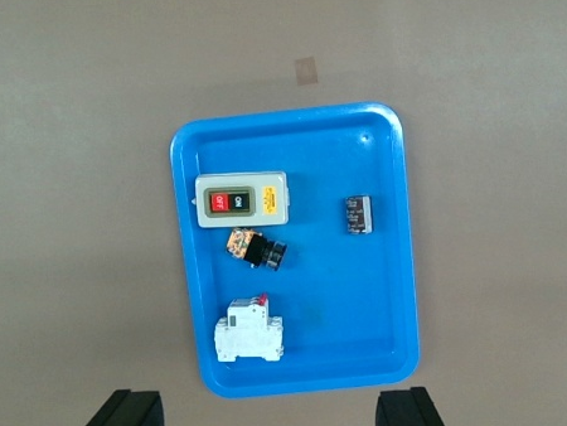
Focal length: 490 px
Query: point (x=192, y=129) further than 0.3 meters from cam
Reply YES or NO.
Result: YES
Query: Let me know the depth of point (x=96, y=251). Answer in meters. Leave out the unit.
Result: 0.602
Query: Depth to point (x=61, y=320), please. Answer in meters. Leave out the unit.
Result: 0.613
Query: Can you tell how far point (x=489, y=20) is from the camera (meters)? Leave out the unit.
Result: 0.551
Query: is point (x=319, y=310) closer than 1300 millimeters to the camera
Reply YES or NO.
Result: YES
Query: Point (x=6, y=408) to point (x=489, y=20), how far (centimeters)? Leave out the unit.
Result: 76.0
